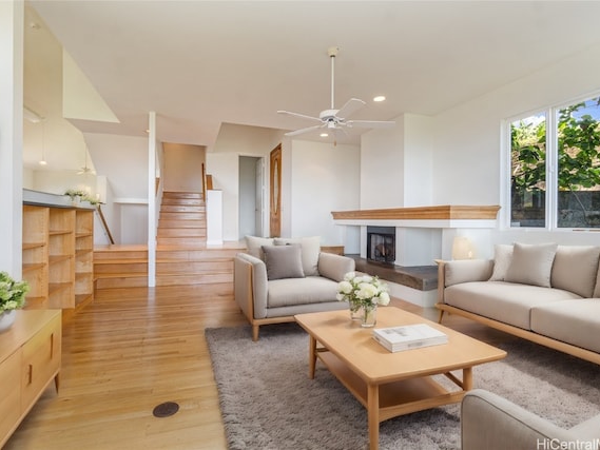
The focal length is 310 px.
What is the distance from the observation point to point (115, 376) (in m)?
2.08

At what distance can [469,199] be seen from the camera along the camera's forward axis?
4472 mm

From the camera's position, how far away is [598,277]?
2.61 meters

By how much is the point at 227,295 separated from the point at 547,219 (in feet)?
13.0

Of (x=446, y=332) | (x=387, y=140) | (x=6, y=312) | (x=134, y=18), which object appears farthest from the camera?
(x=387, y=140)

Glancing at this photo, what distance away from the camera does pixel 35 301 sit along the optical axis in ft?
8.77

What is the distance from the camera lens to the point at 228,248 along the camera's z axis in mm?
5577

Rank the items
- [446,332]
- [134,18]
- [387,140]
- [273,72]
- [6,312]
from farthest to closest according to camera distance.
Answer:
[387,140] > [273,72] > [134,18] > [446,332] > [6,312]

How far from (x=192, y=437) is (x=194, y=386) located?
49 centimetres

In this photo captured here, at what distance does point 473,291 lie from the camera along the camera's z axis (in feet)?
9.49

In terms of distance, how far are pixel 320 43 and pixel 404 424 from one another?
9.94 feet

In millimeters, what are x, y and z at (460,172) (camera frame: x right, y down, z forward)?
(2299, -760, 4614)

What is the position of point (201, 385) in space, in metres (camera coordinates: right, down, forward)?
(-0.64, 1.05, 2.01)

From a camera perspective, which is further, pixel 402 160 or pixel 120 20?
pixel 402 160

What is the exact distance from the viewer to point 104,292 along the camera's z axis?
4.29 m

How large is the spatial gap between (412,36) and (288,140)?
4.07 metres

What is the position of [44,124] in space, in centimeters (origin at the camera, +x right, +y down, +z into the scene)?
(-564, -221, 663)

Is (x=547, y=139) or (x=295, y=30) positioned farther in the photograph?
(x=547, y=139)

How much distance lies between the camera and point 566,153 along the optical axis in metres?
3.48

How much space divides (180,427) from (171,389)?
15.6 inches

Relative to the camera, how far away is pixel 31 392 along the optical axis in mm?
1486

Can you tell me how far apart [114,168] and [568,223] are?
752cm

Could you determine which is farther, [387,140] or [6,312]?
[387,140]
